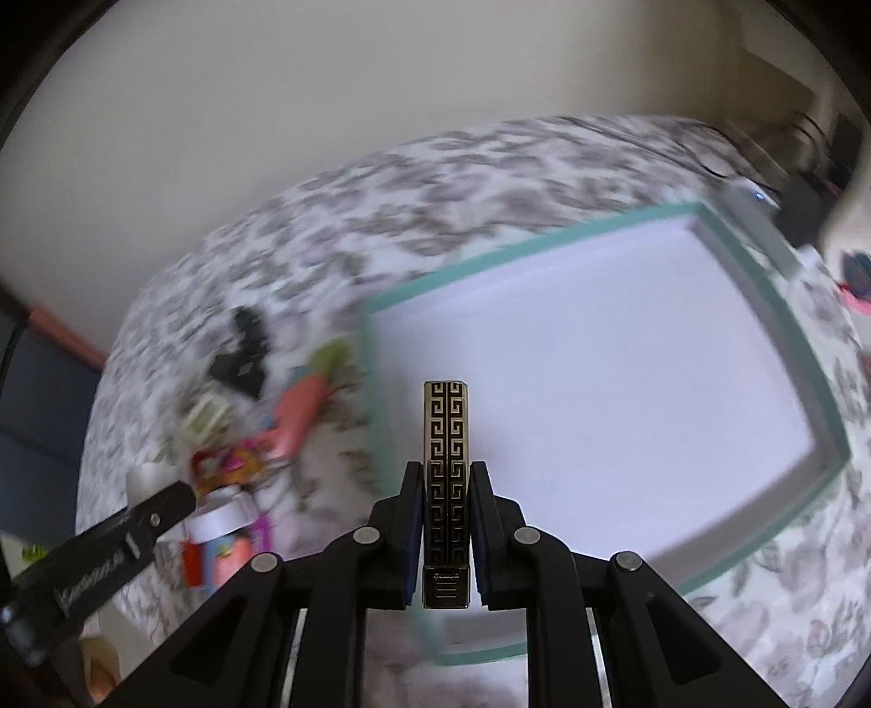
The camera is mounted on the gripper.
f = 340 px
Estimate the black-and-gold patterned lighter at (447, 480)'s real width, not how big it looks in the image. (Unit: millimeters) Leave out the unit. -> 13
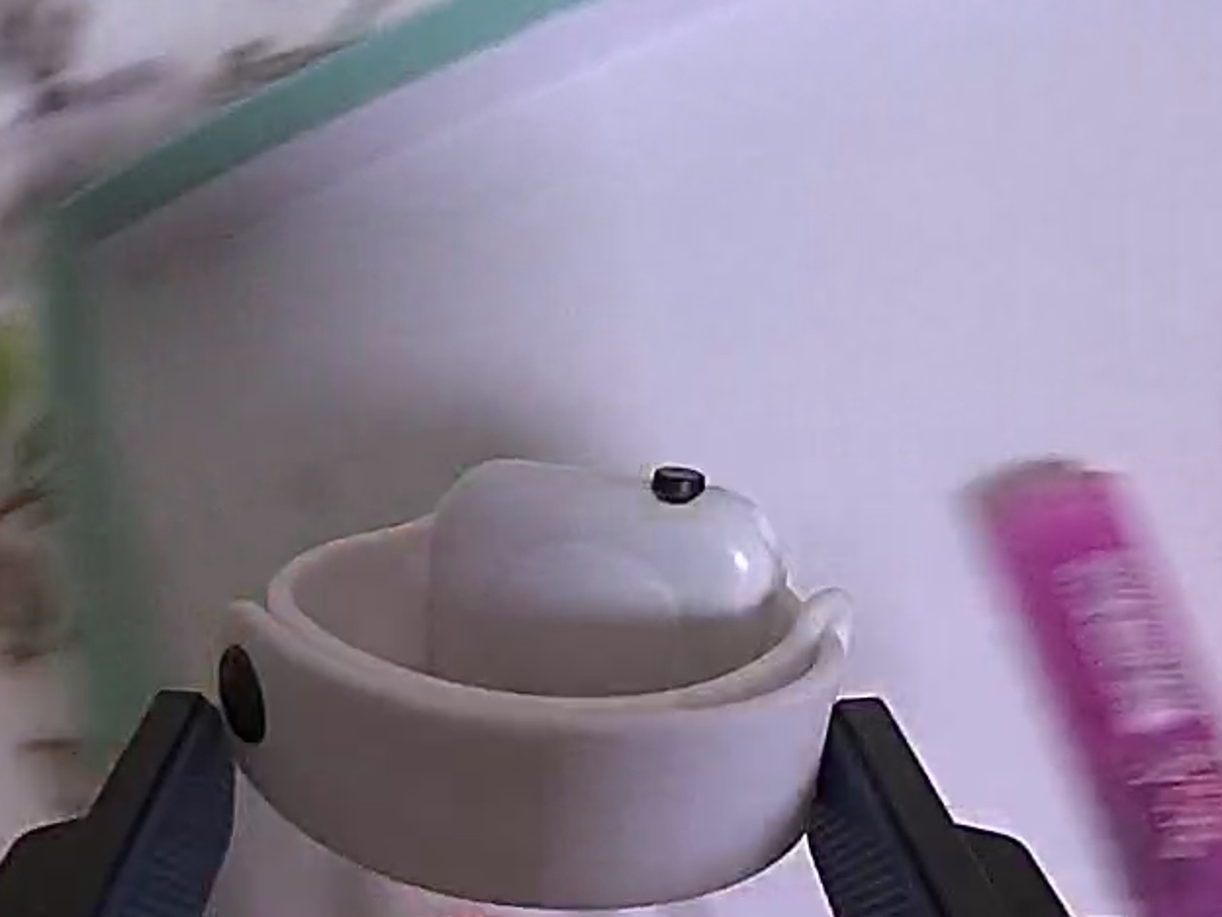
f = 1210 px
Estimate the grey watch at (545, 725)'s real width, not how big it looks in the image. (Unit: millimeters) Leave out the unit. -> 51
